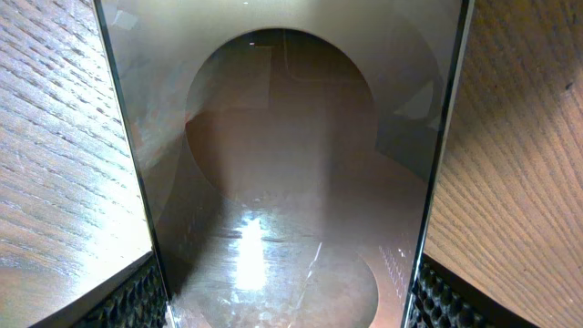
sideways and up-down TCP shift to the phone near (286, 96) ... left: 0.0 inches / up: 2.2 inches
